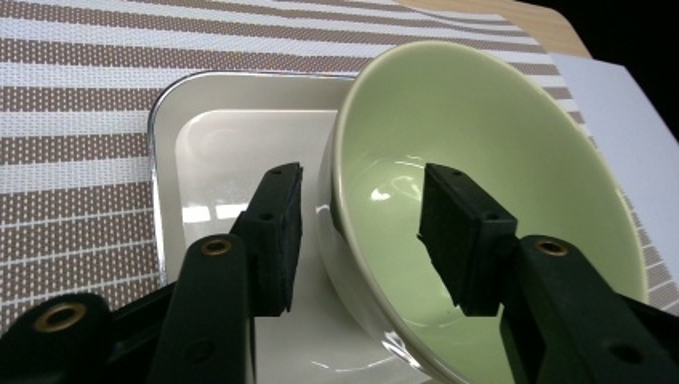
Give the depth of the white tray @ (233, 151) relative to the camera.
Close to 151 mm.
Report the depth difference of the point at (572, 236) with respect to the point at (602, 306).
I'd say 84 mm.
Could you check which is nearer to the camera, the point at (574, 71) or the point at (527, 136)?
The point at (527, 136), I think.
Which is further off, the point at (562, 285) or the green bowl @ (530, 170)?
The green bowl @ (530, 170) is the more distant one.
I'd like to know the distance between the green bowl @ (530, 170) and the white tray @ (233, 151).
Roughly 133 mm.
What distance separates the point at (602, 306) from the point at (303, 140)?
I'd say 134 mm.
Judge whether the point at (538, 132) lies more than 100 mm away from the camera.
yes
